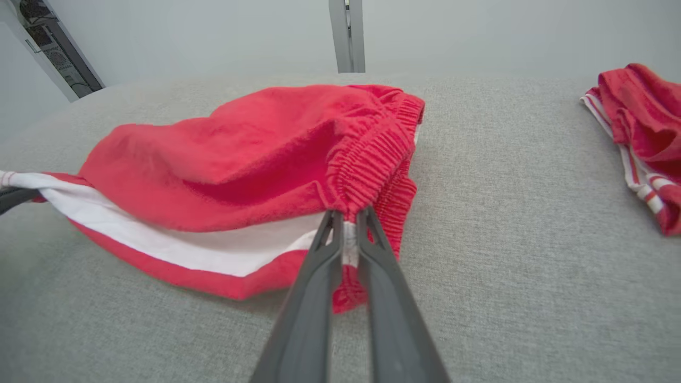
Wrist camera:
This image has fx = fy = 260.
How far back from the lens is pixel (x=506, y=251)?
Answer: About 0.162 m
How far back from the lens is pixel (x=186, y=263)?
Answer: About 0.157 m
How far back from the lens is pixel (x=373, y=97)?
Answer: About 0.152 m
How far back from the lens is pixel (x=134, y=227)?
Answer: About 0.174 m
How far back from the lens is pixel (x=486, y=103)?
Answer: About 0.285 m
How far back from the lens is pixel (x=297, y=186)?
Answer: About 0.146 m
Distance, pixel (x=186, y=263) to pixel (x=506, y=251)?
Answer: About 0.196 m
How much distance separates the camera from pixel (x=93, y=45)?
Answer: About 0.881 m
